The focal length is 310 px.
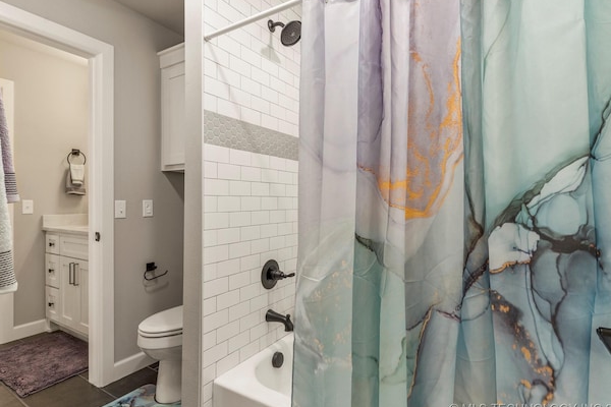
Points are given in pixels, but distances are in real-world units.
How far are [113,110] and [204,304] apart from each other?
162 cm

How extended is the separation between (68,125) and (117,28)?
1493mm

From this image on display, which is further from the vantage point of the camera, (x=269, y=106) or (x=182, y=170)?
(x=182, y=170)

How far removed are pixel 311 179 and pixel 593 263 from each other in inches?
26.9

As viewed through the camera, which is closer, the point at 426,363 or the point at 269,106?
the point at 426,363

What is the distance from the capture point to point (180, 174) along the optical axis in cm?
264

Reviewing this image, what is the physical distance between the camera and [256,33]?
1624mm

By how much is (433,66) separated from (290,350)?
1.59m

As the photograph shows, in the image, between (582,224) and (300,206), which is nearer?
(582,224)

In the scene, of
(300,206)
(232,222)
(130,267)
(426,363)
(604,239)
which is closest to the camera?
(604,239)

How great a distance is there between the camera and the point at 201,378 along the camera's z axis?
133 centimetres

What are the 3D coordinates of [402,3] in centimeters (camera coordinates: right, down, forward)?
(26, -53, 82)

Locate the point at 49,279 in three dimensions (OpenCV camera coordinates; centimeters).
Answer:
(-234, 69, 288)

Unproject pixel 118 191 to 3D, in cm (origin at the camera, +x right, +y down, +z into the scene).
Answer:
(-132, -8, 222)

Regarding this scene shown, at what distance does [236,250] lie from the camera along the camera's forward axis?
1.51 metres

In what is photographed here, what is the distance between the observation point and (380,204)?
2.84 ft

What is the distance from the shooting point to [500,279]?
0.70 metres

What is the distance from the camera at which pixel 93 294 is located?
6.90ft

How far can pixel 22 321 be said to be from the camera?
2793 millimetres

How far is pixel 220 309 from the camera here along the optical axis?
4.65 feet

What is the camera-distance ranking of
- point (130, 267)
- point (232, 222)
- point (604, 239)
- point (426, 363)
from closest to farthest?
point (604, 239) < point (426, 363) < point (232, 222) < point (130, 267)

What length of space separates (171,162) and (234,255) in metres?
1.29

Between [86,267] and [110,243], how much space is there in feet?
2.05
